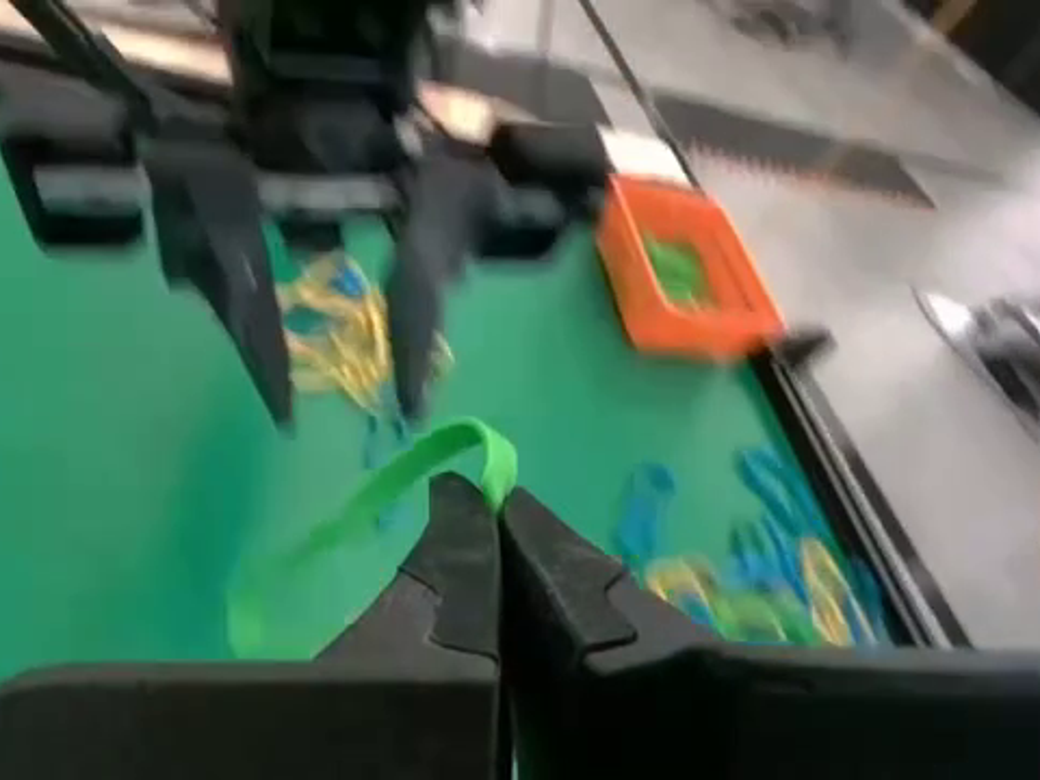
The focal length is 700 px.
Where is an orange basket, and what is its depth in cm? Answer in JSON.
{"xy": [713, 328], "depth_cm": 51.7}
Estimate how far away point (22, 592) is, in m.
0.303
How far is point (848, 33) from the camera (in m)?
4.655
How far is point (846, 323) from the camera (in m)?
2.389
